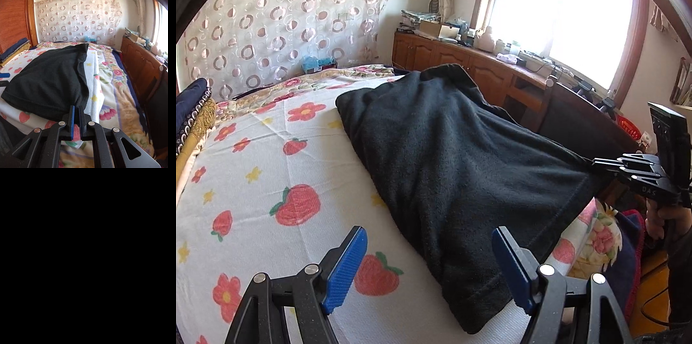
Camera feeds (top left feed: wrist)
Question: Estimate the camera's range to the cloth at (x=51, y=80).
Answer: about 18.7 centimetres

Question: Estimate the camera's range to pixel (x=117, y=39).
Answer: about 169.8 centimetres

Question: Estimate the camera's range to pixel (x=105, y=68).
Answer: about 77.0 centimetres

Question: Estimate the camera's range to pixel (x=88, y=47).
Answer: about 122.9 centimetres

